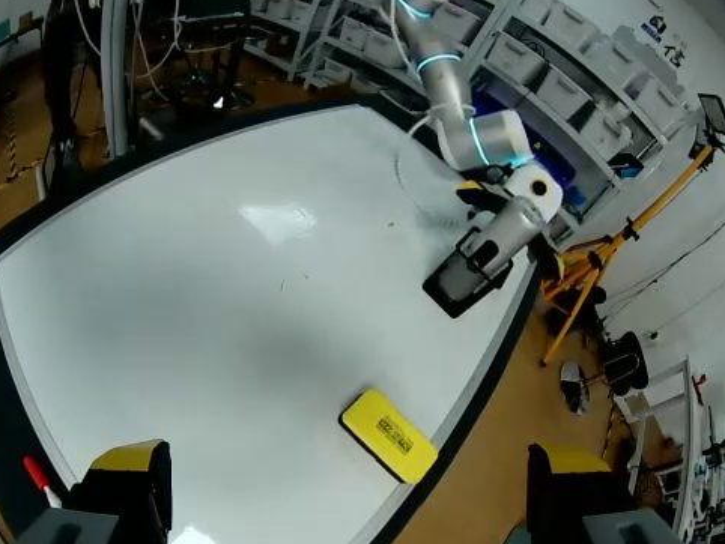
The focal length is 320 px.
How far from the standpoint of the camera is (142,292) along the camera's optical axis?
0.300 m

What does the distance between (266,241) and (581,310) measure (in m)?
2.119

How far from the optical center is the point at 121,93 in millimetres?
741

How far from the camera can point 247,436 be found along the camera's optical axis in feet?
0.859

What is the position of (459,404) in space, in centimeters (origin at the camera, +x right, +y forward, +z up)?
(12.7, 36.9, -16.8)

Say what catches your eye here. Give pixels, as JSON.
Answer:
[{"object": "red marker", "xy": [33, 471]}]

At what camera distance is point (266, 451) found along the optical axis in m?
0.260

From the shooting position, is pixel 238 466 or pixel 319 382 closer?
pixel 238 466

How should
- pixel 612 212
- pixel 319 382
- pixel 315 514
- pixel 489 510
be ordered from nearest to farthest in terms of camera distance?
pixel 315 514, pixel 319 382, pixel 489 510, pixel 612 212

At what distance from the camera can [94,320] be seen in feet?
0.843

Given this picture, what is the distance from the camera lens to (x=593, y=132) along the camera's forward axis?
4.275ft

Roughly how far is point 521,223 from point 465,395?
0.757ft

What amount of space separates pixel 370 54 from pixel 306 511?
248.3cm

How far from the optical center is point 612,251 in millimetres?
1578

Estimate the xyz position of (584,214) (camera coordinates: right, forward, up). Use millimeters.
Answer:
(1533, 1787, 450)

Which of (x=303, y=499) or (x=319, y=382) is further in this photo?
(x=319, y=382)

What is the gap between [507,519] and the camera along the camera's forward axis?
996 millimetres

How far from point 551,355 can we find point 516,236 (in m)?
1.660
